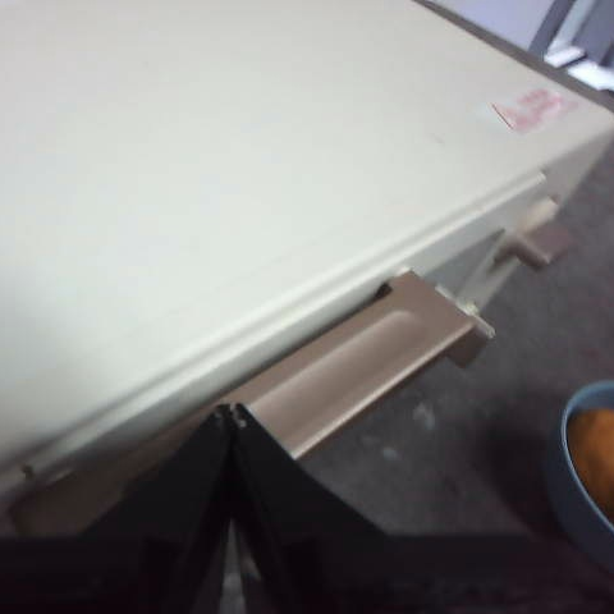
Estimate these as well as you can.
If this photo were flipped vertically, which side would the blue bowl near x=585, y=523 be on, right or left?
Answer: right
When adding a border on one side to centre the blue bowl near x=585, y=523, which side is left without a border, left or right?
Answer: left
